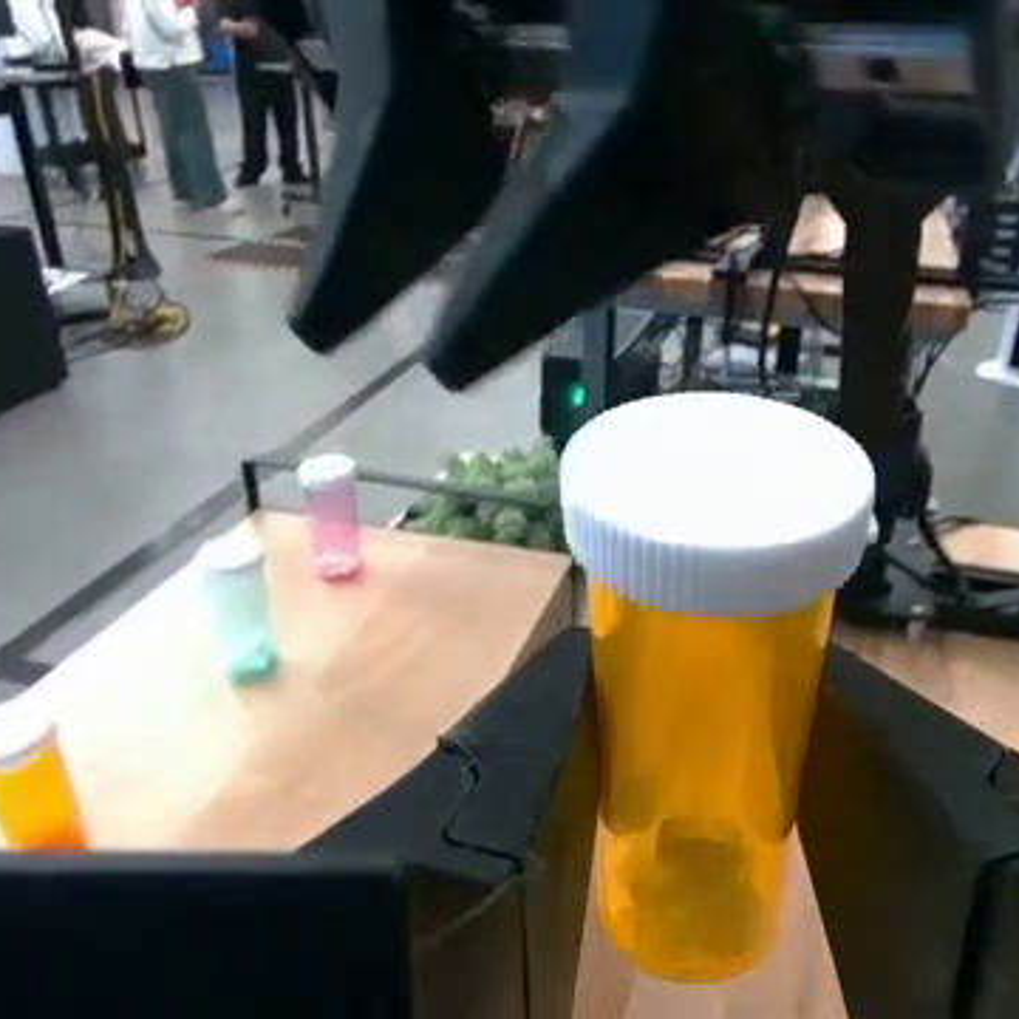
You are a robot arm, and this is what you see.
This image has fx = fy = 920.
Moving the orange-yellow medicine bottle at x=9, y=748 so it sits at the white cap at x=714, y=479: farther from the camera, or closer to the camera?
=> closer
Keeping the orange-yellow medicine bottle where it is, which way must the white cap at x=714, y=479 be moved to reach it, right or left?
=> left
is the orange-yellow medicine bottle down or up from the white cap at x=714, y=479 in the photo? one word answer
=> down
